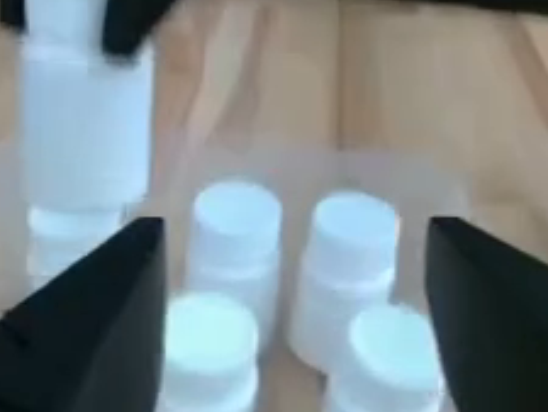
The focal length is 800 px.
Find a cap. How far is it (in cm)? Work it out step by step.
Pixel: (354, 230)
Edges: (311, 230), (395, 247)
Apparent size = √((395 - 311)² + (247 - 230)²) = 86 px
Physical size ≈ 3.3 cm
Depth = focal length · physical size / apparent size = 800 · 3.3 / 86 = 30.7 cm
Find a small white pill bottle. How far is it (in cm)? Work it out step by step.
Pixel: (235, 213)
Edges: (185, 261), (278, 265)
Apparent size = √((278 - 185)² + (265 - 261)²) = 93 px
Physical size ≈ 3.8 cm
Depth = focal length · physical size / apparent size = 800 · 3.8 / 93 = 32.7 cm
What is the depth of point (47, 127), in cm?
22.9
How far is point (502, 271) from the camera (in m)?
0.09
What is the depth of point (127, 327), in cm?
7.7
